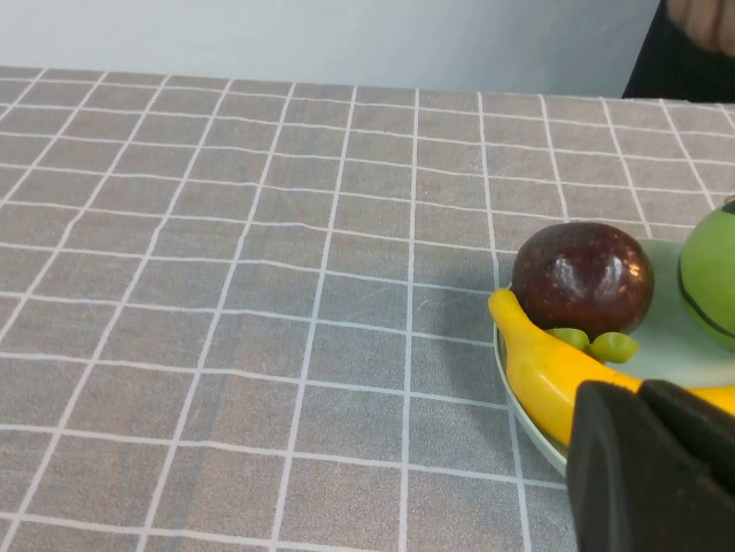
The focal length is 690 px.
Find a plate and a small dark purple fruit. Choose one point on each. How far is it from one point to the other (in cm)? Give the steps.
Plate: pixel (678, 353), depth ≈ 34.5 cm
Small dark purple fruit: pixel (582, 275), depth ≈ 30.7 cm
Difference across the image ≈ 6.9 cm
Depth difference = 34.5 − 30.7 = 3.8 cm
Distance = √(difference across the image² + depth difference²) = √(6.9² + 3.8²) = 7.9 cm
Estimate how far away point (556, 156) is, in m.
0.48
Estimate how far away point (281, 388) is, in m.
0.32
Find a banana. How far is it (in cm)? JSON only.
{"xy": [544, 368], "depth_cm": 28.5}
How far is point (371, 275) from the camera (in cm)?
37.8
